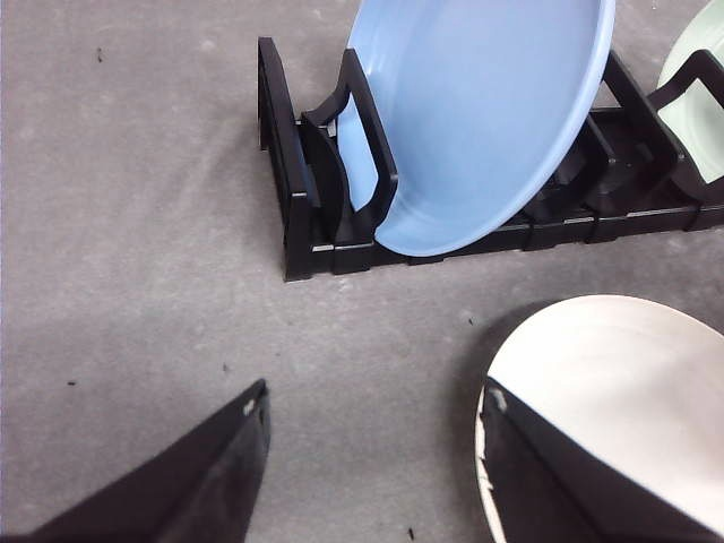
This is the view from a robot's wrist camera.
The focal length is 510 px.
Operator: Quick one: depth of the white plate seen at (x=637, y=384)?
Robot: Around 31.4 cm
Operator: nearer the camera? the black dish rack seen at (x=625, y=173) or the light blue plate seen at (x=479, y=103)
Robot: The light blue plate
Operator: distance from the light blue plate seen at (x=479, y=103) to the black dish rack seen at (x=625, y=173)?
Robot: Around 18.4 cm
